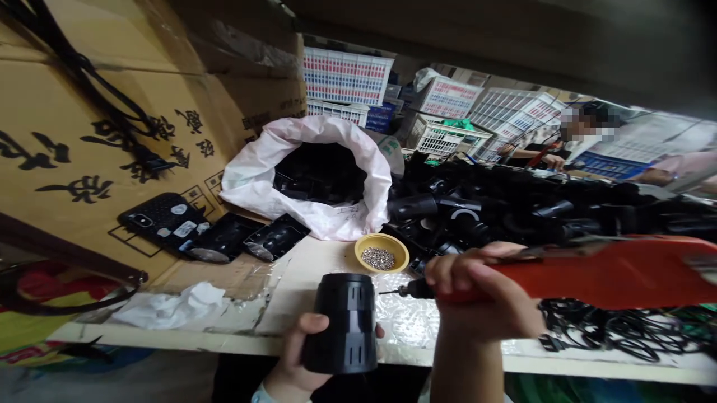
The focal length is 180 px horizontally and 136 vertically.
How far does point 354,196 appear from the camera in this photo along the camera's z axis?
0.490 m

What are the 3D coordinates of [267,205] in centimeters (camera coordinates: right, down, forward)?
(-18.7, 1.8, 37.2)

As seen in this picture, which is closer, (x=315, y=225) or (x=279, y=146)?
(x=279, y=146)

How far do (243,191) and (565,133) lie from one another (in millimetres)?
1588

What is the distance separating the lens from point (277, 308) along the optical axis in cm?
27.5

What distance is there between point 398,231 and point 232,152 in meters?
0.421

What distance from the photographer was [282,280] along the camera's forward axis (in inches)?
12.30

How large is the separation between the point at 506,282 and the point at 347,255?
0.966 ft

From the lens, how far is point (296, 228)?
39.6 centimetres

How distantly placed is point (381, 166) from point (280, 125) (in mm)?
222

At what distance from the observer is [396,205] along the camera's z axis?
16.84 inches

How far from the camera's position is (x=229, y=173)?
360 millimetres

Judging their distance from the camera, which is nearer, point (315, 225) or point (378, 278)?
point (378, 278)

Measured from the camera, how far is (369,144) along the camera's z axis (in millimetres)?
340

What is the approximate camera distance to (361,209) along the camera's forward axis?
0.478m

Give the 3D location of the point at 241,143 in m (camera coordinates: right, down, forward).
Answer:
(-0.261, -0.169, 0.400)

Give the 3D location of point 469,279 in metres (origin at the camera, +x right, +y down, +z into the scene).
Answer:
(0.090, 0.085, 0.141)

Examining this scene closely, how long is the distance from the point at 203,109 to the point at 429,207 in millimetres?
480

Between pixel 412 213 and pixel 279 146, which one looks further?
pixel 412 213

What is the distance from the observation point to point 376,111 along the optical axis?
2819mm

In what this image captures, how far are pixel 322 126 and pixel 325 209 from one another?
24.6 centimetres
